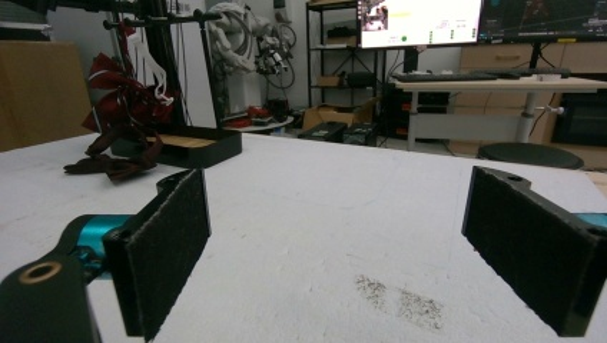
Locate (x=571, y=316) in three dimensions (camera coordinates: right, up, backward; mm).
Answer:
(56, -30, -65)

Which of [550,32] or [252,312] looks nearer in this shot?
[252,312]

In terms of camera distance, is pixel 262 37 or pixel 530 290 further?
pixel 262 37

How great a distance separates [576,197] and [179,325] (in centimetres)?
35.5

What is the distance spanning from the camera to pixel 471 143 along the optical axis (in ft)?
8.40

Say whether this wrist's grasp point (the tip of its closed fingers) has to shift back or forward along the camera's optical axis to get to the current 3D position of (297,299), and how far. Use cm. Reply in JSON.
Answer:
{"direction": "forward", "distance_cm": 7.0}

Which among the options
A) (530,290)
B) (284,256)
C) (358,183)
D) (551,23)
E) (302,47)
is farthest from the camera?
(302,47)

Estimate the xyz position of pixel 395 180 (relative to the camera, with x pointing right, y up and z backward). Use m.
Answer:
(0.103, -0.011, -0.346)

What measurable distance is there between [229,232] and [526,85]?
55.87 inches

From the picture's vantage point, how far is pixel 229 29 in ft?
8.97

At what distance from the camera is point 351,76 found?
2.98 meters

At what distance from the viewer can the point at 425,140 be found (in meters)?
2.88

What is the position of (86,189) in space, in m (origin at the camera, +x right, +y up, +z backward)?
(-0.245, -0.021, -0.350)

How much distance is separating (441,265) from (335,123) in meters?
1.79

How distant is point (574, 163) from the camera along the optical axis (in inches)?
39.26

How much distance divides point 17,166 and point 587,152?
9.019ft

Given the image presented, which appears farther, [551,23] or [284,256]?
[551,23]

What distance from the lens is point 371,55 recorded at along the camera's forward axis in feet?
10.22

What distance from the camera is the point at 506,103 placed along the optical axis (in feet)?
7.29

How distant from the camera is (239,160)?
1.396ft

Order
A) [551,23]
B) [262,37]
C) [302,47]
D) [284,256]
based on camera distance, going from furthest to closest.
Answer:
[302,47] → [262,37] → [551,23] → [284,256]

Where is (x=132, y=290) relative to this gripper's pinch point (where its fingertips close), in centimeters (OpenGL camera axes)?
(-4.3, -1.7, 5.1)

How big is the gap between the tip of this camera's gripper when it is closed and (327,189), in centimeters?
21.8

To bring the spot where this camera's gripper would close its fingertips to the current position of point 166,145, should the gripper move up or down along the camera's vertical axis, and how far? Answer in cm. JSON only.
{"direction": "up", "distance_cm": 4.0}

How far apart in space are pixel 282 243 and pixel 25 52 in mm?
1432

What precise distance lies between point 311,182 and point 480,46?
2.31 meters

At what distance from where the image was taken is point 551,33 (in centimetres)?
142.0
